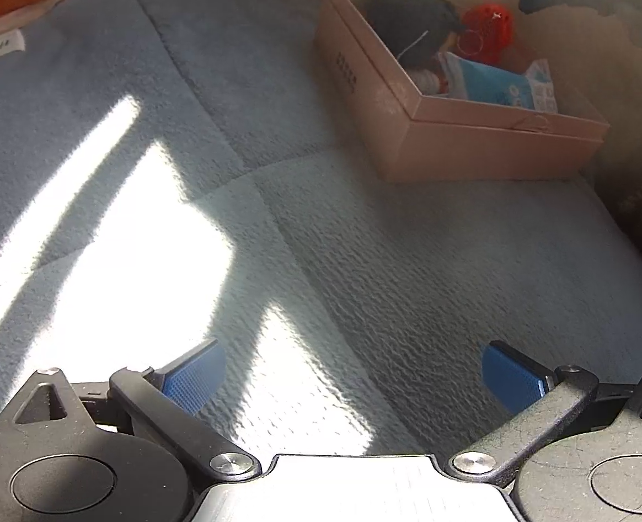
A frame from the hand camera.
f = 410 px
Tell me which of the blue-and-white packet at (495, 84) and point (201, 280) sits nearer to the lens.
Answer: Point (201, 280).
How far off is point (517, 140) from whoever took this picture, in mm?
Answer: 254 mm.
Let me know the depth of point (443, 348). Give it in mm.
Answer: 194 mm.
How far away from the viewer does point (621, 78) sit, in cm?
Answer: 33.6 cm.
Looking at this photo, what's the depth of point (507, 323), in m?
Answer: 0.209 m.
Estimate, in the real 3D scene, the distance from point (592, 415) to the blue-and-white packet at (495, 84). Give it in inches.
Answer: 10.4 in.
